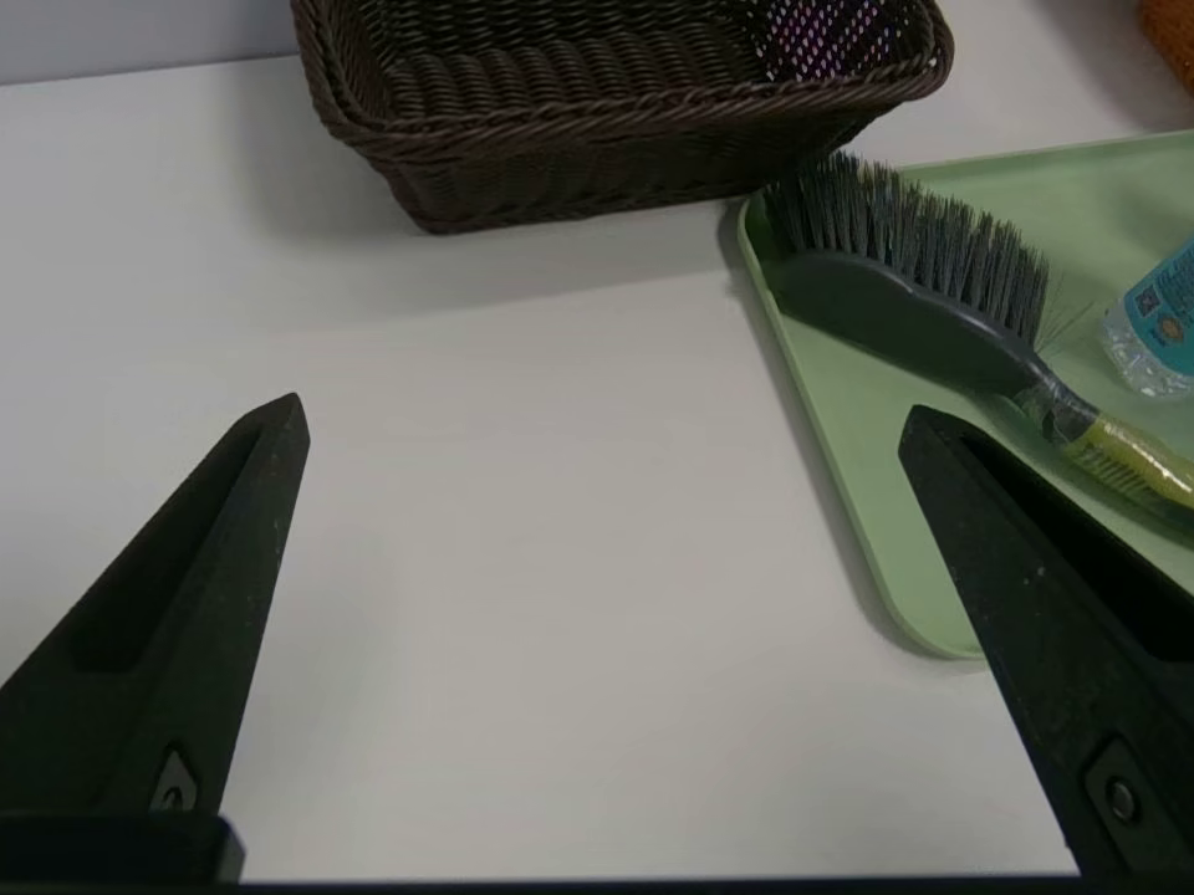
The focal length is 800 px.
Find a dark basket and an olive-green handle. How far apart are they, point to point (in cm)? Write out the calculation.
Dark basket: at (531, 110), depth: about 33.5 cm
Olive-green handle: at (1118, 451), depth: about 35.6 cm
Offset in the image plane: about 30.0 cm
Depth offset = 35.6 - 33.5 = 2.1 cm
Straight-line distance = sqrt(offset in the image plane^2 + depth offset^2) = sqrt(30.0^2 + 2.1^2) = 30.1 cm
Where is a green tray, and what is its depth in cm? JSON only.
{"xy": [1107, 203], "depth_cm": 46.3}
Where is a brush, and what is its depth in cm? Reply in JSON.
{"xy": [908, 275], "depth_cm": 37.4}
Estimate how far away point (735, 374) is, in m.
0.40
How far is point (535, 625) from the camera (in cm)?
33.9
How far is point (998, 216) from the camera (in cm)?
45.3
